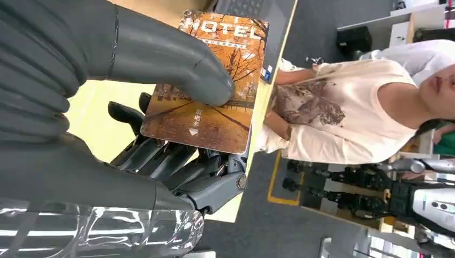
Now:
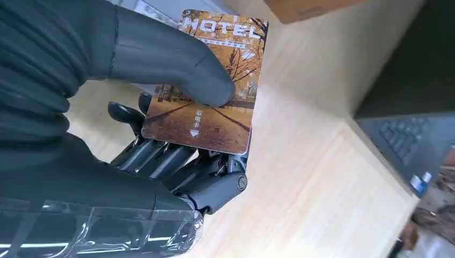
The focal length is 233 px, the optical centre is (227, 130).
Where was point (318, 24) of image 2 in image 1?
out of view
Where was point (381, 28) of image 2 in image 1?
out of view
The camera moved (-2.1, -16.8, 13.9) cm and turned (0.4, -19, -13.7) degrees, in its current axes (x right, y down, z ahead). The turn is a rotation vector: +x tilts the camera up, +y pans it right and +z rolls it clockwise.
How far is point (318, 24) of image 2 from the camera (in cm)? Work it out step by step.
In image 1: out of view, so can't triangulate
Estimated depth ≈ 24.7 cm
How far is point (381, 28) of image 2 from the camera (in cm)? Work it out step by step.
In image 1: out of view, so can't triangulate
Estimated depth ≈ 28.6 cm
